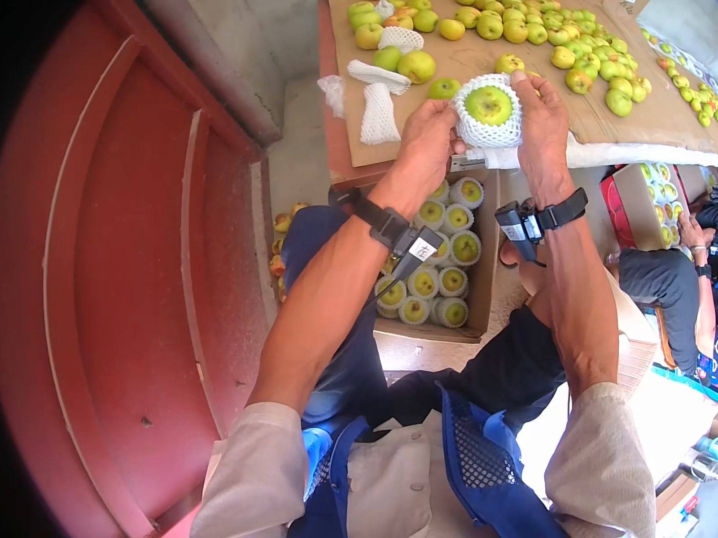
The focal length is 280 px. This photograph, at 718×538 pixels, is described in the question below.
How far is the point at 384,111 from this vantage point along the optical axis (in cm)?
39.9

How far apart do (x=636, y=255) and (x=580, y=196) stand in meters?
0.413

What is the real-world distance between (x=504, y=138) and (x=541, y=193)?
0.078m

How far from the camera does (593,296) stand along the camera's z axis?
226 millimetres

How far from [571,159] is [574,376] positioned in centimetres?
38.8

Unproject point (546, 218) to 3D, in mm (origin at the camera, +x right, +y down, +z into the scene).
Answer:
(207, -60, 252)

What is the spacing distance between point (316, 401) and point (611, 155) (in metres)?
0.729

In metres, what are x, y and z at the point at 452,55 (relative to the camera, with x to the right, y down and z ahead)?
(0.175, -0.460, 0.430)

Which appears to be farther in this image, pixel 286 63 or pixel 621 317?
pixel 286 63

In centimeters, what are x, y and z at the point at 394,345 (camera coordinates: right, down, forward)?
(10.1, 22.2, 77.4)

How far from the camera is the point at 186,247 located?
1.530 feet

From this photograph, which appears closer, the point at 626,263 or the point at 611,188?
the point at 626,263

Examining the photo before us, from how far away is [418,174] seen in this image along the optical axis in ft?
0.894

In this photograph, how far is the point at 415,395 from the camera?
449mm

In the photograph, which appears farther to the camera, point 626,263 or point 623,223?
point 623,223

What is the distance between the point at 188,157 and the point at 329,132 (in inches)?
13.45

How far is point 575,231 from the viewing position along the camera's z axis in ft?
0.757

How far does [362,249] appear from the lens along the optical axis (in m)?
0.279

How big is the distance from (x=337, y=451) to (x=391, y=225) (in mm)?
229

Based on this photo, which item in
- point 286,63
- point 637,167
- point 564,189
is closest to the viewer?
point 564,189

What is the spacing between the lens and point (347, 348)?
353 millimetres

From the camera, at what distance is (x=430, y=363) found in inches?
29.79

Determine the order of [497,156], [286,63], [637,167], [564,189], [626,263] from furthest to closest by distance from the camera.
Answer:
[286,63]
[637,167]
[626,263]
[497,156]
[564,189]
